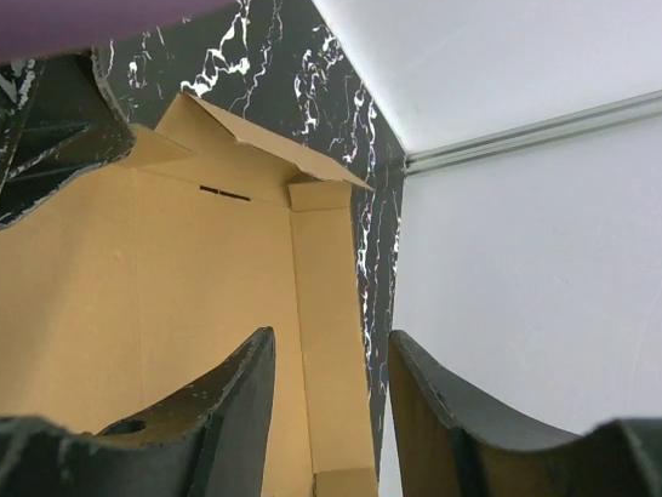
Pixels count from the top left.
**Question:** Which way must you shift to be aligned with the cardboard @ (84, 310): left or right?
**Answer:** left

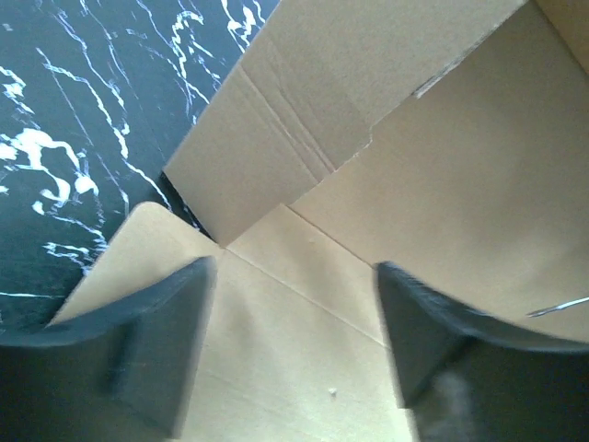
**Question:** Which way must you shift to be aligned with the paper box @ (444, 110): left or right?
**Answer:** right

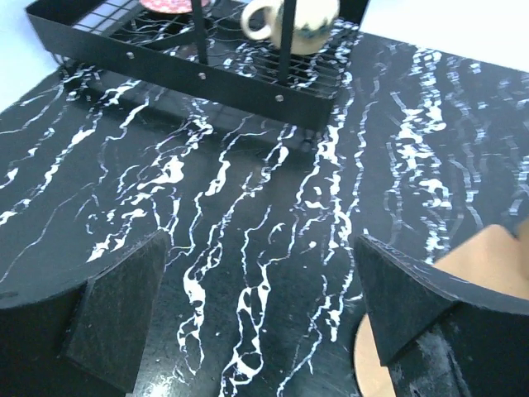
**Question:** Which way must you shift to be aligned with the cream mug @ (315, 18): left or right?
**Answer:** right

